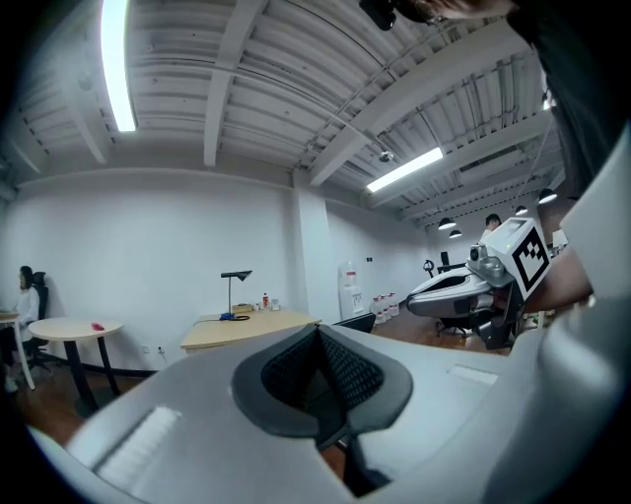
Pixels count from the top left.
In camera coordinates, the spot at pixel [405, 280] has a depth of 4.180m.
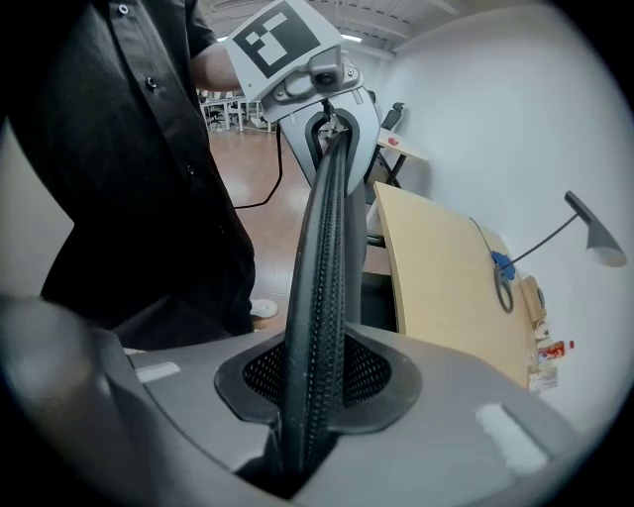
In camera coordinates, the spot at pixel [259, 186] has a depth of 1.653m.
